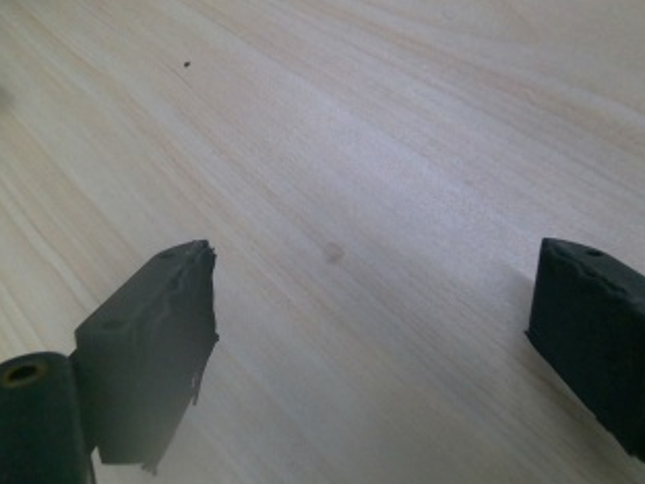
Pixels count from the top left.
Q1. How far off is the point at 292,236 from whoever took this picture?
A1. 139 mm

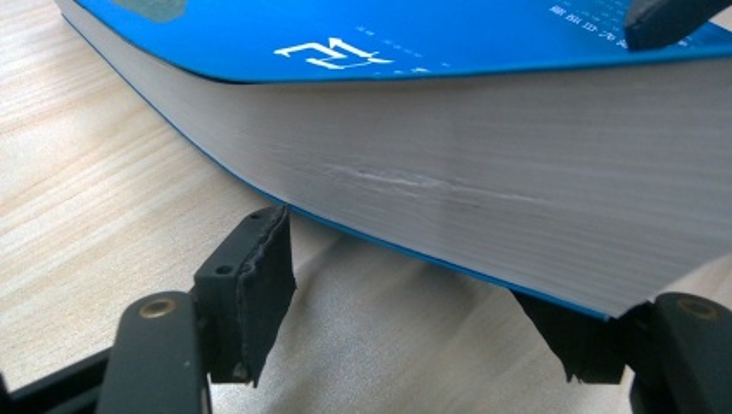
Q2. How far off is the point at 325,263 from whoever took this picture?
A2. 123 mm

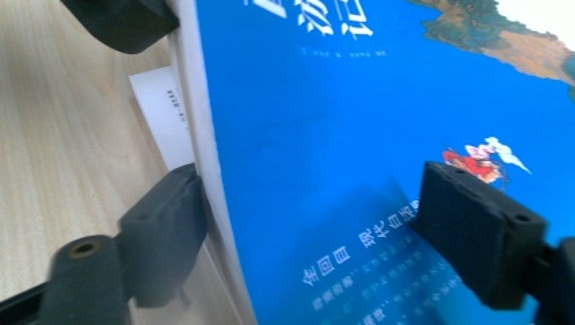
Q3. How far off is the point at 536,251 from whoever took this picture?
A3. 62 mm

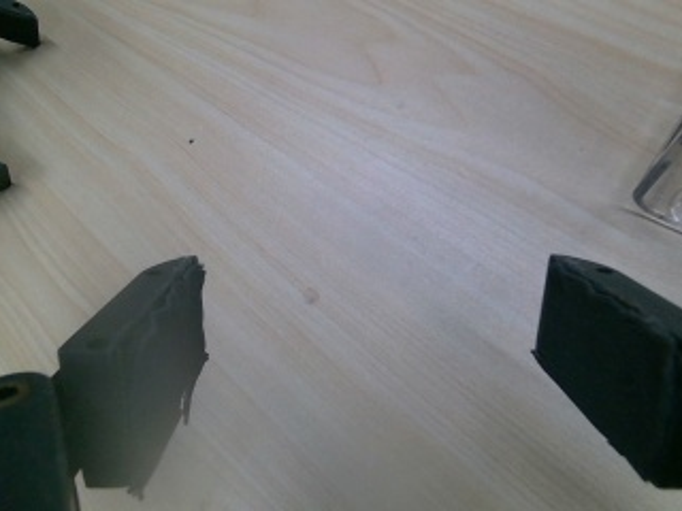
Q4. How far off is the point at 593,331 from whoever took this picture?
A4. 81 mm

